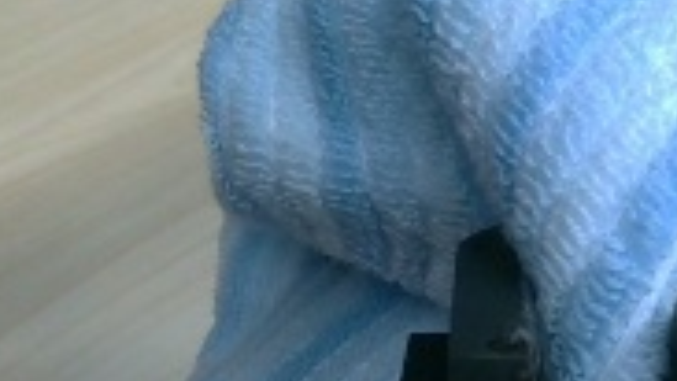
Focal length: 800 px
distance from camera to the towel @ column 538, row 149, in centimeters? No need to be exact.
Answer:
9 cm.
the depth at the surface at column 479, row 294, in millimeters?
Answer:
86 mm.
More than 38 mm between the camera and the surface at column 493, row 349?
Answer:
Yes.
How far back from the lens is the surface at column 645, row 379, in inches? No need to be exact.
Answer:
3 in.
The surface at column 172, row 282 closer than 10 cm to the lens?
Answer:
No.
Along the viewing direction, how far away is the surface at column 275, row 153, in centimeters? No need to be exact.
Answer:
12 cm.
